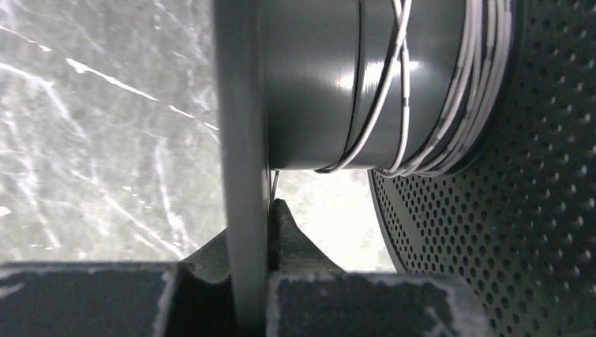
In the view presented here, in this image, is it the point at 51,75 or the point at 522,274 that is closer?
the point at 522,274

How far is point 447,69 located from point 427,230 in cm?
6.3

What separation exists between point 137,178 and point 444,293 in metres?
0.381

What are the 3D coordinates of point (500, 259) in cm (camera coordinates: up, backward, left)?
(-2.4, -9.0, -5.2)

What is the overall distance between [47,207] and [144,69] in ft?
0.607

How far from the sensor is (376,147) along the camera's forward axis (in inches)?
4.02

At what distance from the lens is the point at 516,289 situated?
0.278ft

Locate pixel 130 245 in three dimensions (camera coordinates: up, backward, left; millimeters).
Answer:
(-87, -373, 187)

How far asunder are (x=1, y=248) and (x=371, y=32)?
17.94 inches

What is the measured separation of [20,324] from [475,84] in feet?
0.322

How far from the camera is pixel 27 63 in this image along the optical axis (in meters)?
0.337

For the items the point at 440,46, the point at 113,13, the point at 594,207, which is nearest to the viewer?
the point at 594,207

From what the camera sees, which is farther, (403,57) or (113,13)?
(113,13)

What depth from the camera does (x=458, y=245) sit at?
0.354 ft

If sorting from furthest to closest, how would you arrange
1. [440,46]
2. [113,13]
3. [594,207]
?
[113,13] > [440,46] > [594,207]

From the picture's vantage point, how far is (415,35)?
0.278 feet

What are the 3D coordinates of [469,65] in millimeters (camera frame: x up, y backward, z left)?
(26, -86, -43)

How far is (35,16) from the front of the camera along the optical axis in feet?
1.091

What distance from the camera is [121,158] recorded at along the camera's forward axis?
0.360m

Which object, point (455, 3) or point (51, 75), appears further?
point (51, 75)

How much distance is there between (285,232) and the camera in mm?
100

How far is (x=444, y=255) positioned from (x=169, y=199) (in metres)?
0.319

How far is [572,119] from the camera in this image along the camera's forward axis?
6.9 cm
